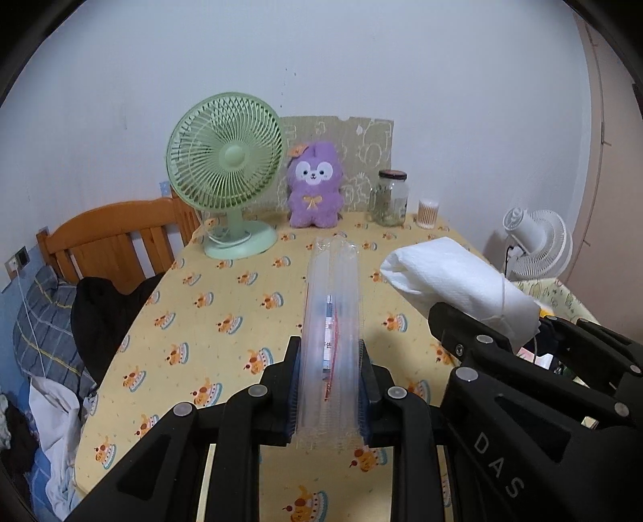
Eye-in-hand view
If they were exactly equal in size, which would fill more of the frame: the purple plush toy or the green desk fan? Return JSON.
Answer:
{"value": "the green desk fan"}
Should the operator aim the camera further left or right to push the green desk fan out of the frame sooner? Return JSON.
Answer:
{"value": "right"}
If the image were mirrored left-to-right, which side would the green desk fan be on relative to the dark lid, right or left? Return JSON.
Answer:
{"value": "right"}
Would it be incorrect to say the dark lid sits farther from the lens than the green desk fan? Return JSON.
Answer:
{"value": "no"}
